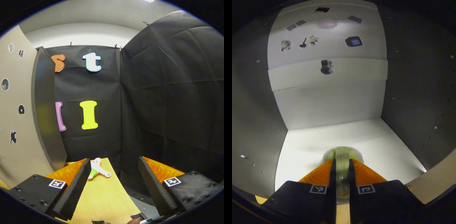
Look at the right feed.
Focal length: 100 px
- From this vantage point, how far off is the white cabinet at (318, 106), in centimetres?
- It's about 29.7 centimetres away.
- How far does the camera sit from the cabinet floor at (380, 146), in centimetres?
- About 24.7 centimetres.
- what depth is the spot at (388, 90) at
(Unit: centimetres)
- Roughly 30.3 centimetres.
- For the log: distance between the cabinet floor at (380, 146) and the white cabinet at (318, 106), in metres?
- roughly 0.227 metres
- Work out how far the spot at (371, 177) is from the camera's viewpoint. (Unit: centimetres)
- Approximately 8.1 centimetres.
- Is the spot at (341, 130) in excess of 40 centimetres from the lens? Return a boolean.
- False
